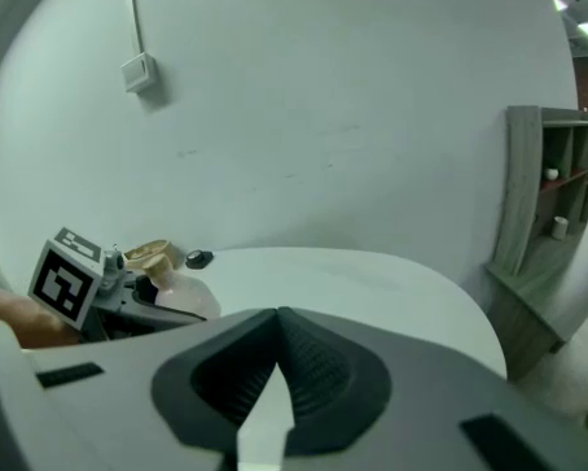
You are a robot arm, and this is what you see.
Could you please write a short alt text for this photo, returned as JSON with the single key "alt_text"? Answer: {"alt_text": "Wide-angle view from a gripper facing a white table against a pale wall, with a second gripper bearing a black-and-white marker cube on the left and wooden shelves on the right."}
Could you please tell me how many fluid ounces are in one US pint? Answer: 16 fluid ounces
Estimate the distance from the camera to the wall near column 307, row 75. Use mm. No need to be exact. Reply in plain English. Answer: Judging by eye, the wall near column 307, row 75 is 394 mm from the camera.
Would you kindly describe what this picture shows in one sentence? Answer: A gripper-mounted camera looks over a rounded white table beside a plain pale wall, with another gripper carrying a marker cube near a pale vessel on the left and a greyish wooden shelf unit on the right.
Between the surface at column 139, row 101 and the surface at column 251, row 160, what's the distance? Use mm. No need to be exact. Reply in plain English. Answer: The direct distance between the surface at column 139, row 101 and the surface at column 251, row 160 works out to 391 mm.
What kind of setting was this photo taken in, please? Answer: Indoors, at a white table by a wall
